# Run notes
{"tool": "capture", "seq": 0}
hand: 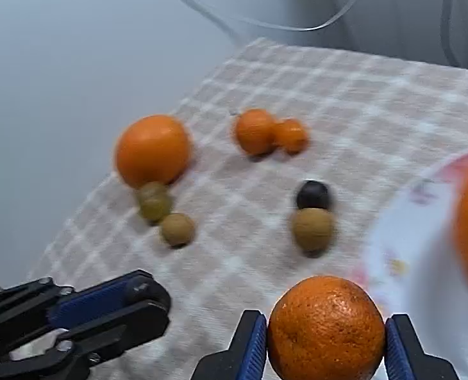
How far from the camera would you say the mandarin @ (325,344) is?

0.098 metres

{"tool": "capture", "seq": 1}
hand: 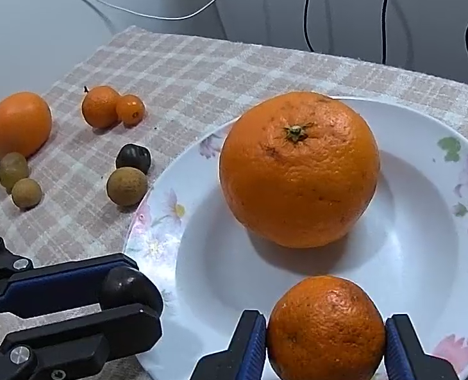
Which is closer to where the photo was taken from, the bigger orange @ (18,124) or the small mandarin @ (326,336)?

the small mandarin

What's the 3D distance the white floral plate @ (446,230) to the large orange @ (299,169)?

0.072 metres

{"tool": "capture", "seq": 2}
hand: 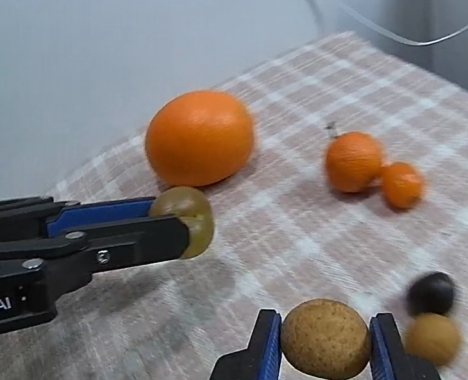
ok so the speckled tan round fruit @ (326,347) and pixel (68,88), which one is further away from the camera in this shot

pixel (68,88)

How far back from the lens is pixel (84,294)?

0.235 metres

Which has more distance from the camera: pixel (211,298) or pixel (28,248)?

pixel (211,298)

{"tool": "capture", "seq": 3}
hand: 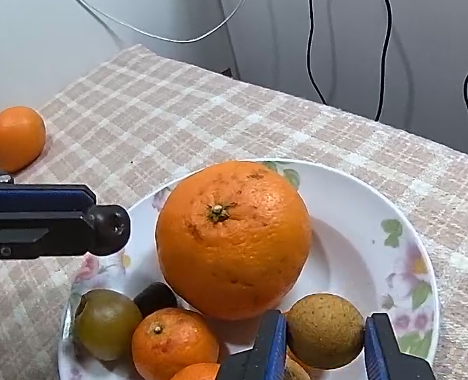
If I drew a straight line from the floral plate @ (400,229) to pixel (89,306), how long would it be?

0.145 metres

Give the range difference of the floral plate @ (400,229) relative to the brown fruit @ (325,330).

0.055 metres

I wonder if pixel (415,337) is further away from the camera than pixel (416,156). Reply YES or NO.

NO

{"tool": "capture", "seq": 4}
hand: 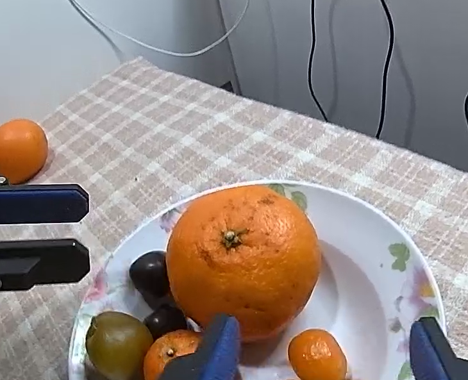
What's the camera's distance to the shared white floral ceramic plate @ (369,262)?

0.180 metres

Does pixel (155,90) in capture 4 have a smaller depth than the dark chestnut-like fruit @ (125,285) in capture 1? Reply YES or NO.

NO

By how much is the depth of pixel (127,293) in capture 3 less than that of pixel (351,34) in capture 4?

0.246 metres

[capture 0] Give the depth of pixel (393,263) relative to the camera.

0.168 metres

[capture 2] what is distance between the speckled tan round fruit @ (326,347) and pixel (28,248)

0.101 metres

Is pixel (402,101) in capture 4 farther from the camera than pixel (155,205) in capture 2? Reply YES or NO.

YES

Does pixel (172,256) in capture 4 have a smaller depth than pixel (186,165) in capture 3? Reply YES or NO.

YES

